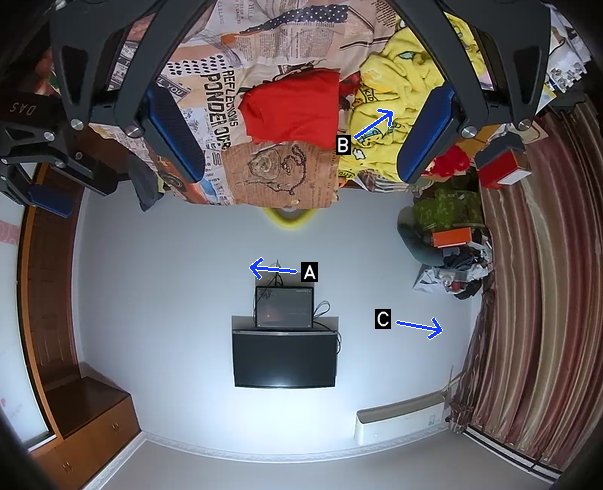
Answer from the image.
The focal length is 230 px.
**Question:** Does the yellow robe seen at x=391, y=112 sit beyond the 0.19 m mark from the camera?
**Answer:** yes

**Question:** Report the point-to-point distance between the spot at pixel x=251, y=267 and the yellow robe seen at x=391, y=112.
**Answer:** 1.39 m

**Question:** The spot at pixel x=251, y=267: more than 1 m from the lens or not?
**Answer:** yes

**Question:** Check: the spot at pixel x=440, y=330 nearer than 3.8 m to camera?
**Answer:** yes

